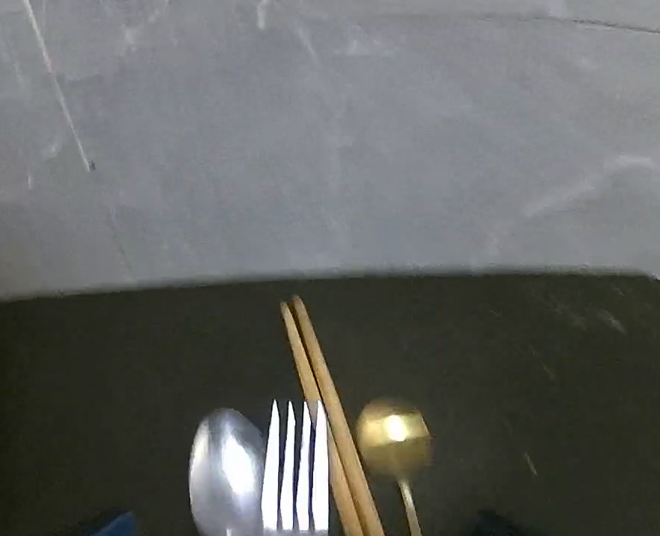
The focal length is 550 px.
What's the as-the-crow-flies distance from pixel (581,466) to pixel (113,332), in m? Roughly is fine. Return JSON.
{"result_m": 0.25}
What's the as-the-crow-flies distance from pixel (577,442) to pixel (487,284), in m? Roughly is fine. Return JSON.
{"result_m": 0.10}
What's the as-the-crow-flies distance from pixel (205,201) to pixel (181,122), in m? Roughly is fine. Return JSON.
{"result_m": 0.05}
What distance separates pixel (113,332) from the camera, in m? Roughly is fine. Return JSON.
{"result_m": 0.30}
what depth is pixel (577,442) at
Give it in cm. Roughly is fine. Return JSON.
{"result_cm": 21}
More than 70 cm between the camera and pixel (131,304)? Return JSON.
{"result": false}
